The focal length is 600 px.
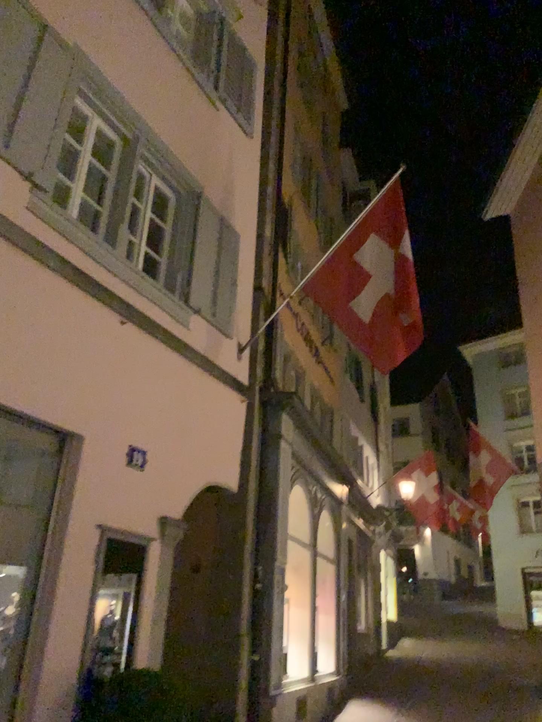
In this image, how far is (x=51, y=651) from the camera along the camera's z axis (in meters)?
3.55

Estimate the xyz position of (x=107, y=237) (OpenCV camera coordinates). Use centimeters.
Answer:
(-127, -91, 473)

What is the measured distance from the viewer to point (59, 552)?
3758mm

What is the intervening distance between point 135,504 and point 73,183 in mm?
2368

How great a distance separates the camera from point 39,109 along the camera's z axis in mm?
4074

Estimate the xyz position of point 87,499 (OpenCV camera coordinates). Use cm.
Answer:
(-120, 96, 399)

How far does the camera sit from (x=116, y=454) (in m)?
4.31

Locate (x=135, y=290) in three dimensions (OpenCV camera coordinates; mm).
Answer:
(-1061, -497, 4773)

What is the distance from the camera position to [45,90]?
163 inches

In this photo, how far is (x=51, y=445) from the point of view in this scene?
4.11 metres

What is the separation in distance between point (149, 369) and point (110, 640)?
6.40ft

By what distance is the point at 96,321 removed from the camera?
171 inches

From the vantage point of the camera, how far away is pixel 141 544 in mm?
4402

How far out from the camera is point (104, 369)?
4.34m
